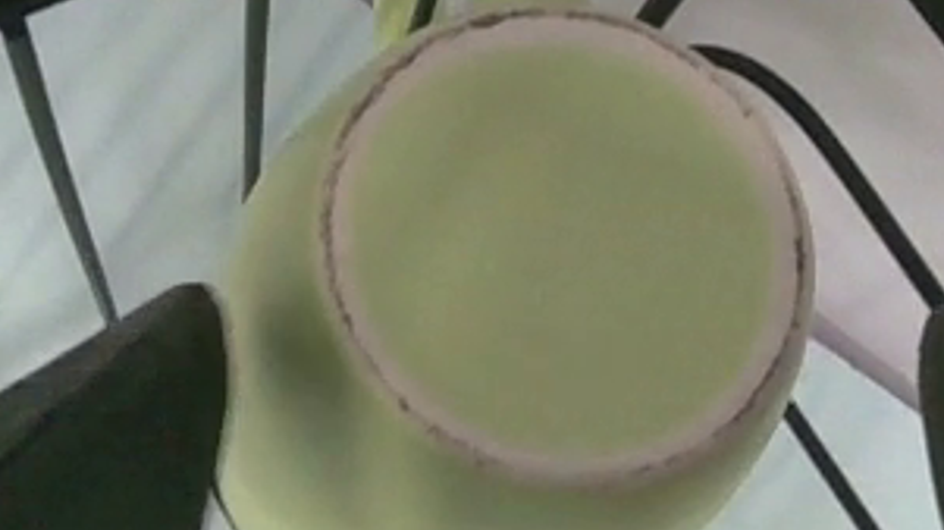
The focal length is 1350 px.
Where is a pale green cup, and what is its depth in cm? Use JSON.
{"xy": [522, 258], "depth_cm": 14.2}
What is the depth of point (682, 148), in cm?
15.0
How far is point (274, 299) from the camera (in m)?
0.144
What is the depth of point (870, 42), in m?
0.215
